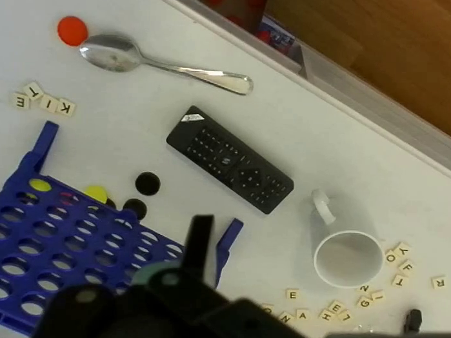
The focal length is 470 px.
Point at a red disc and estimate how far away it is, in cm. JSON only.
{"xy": [71, 31], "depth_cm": 53.4}
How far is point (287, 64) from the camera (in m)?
0.595
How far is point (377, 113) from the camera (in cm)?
102.9
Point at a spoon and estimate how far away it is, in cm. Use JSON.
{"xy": [126, 55], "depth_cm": 52.5}
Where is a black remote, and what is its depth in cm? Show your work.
Pixel: (231, 159)
Opposite edges: (178, 122), (282, 200)
Apparent size = √((282 − 178)² + (200 − 122)²) = 130 px
True size ≈ 16.1 cm
Depth = focal length × true size ÷ apparent size = 470 × 16.1 ÷ 130 = 58.2 cm
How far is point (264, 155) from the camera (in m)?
0.596
